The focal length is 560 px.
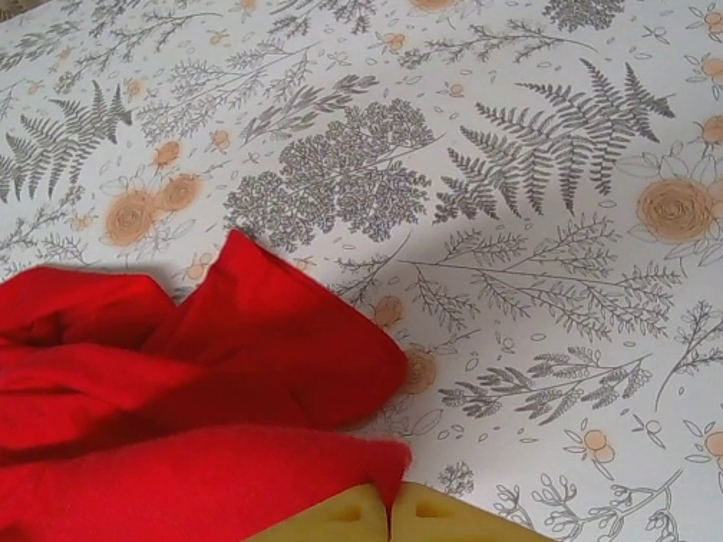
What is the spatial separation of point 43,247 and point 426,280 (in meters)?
0.298

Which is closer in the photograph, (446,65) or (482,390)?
(482,390)

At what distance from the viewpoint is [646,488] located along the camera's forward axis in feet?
0.868

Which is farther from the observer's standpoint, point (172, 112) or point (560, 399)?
point (172, 112)

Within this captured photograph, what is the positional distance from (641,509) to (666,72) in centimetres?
25.8

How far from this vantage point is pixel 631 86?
34.6cm

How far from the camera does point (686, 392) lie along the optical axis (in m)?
0.275

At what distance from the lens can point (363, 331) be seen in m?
0.326

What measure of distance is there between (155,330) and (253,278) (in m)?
0.071

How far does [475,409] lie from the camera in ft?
0.989

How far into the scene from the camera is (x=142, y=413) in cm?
30.2

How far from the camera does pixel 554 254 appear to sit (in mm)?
321

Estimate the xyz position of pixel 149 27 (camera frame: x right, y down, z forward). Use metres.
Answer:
(-0.180, -0.207, 0.491)

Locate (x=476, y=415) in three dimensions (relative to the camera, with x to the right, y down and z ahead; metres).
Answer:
(0.063, 0.079, 0.300)

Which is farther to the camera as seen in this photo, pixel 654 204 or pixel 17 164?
pixel 17 164

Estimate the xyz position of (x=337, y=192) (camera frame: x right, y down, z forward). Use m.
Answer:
(-0.015, -0.052, 0.377)

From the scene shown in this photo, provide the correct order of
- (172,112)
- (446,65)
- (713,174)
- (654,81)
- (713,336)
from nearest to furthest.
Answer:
(713,336) < (713,174) < (654,81) < (446,65) < (172,112)

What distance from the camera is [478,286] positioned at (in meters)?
0.327

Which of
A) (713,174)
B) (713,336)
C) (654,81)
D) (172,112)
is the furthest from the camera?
(172,112)

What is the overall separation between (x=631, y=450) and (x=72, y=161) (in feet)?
1.474

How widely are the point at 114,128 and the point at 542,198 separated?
339mm

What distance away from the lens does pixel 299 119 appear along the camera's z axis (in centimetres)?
40.9

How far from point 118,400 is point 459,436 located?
0.608ft
